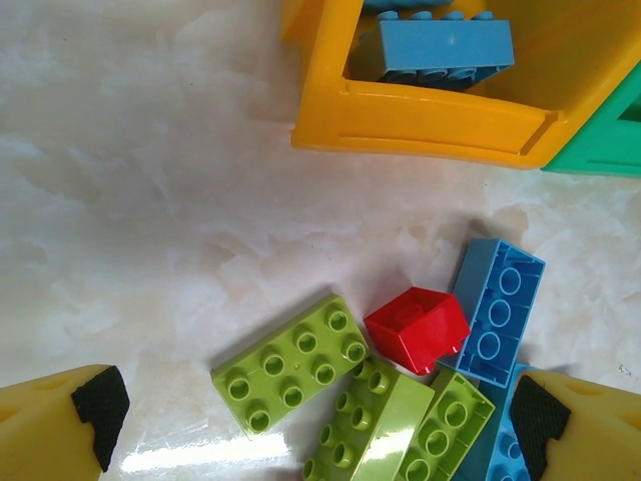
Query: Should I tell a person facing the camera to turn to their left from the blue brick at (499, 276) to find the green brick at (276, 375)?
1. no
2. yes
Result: 1
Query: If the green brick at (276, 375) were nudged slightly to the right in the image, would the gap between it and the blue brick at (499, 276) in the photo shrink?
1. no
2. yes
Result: 2
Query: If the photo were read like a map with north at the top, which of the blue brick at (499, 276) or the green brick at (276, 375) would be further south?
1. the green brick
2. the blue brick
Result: 1
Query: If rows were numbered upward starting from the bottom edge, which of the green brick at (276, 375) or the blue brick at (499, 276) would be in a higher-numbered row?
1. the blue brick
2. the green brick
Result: 1
